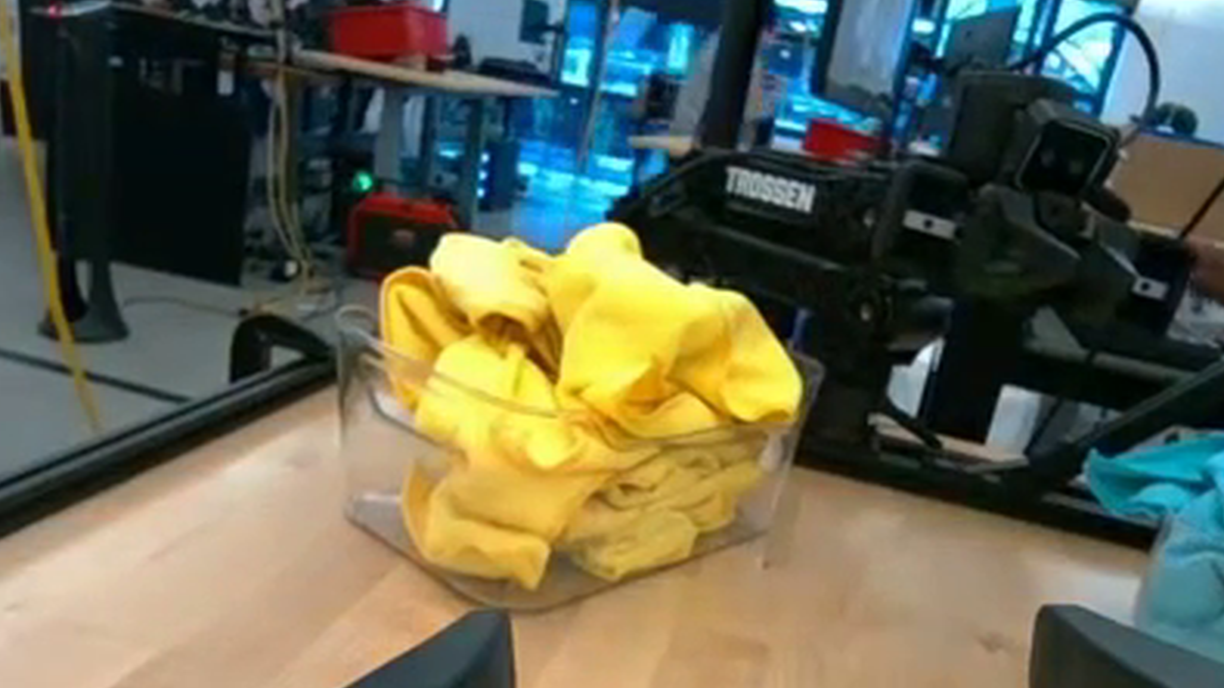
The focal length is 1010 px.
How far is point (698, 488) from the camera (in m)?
0.548
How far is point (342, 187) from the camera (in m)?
4.609
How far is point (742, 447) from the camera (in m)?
0.561
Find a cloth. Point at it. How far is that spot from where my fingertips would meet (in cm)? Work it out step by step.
Where the fingertips would meet: pixel (769, 668), depth ≈ 11.0 cm
Cloth: pixel (596, 385), depth ≈ 46.9 cm
Forward = object depth − fingertip depth = 46.9 − 11.0 = 35.9 cm
Right of the fingertips ≈ -4.8 cm
Down from the fingertips ≈ -6.9 cm
Straight-line distance = √(forward² + right² + down²) = √(35.9² + (-4.8)² + (-6.9)²) = 36.9 cm
